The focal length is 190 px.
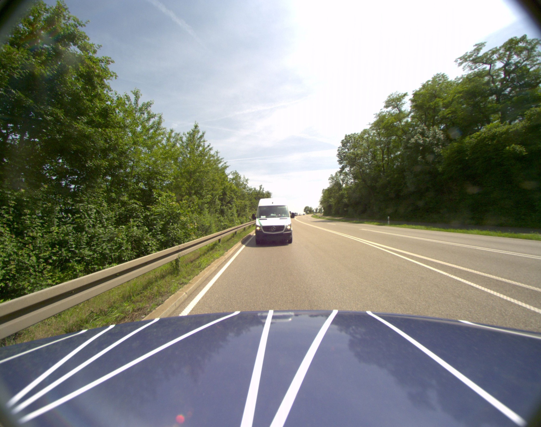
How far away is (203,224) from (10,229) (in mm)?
7629

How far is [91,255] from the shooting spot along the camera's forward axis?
495cm

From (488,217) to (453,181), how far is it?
25.9ft

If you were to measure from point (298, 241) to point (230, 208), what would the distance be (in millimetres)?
12733

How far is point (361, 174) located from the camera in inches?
1617

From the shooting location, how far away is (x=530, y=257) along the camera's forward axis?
6.14 m

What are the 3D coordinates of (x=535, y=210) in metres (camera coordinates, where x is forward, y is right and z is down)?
(15.21, 21.10, -0.41)

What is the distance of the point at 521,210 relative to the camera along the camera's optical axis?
15493mm

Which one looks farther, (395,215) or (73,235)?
(395,215)

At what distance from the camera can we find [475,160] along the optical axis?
17.6m

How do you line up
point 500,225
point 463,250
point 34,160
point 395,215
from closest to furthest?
point 34,160 < point 463,250 < point 500,225 < point 395,215

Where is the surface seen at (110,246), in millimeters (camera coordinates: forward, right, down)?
(5634, -4774, 916)

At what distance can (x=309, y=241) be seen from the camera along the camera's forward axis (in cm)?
1131

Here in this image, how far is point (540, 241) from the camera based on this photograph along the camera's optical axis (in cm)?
860

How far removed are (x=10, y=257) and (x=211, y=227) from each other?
9188 mm

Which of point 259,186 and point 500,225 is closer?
point 500,225

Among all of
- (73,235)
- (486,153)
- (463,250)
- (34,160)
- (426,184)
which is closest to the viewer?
(34,160)

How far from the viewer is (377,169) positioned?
3964 cm

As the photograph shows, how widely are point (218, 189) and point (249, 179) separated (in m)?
19.8

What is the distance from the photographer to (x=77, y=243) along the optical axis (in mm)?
4662

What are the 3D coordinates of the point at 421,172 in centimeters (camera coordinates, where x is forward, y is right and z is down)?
(2348, 1850, -528)

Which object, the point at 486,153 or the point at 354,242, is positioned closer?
the point at 354,242

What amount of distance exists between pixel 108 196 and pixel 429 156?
2890 cm
